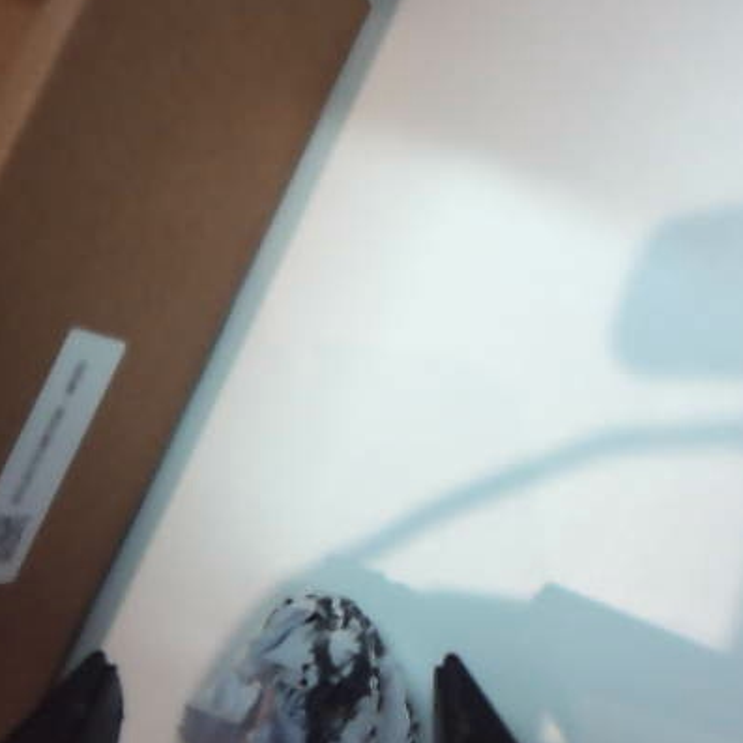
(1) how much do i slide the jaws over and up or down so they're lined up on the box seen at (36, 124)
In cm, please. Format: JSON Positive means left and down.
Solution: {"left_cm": 3.4, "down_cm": -4.9}
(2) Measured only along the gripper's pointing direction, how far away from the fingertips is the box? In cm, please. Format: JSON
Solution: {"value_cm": 4.8}
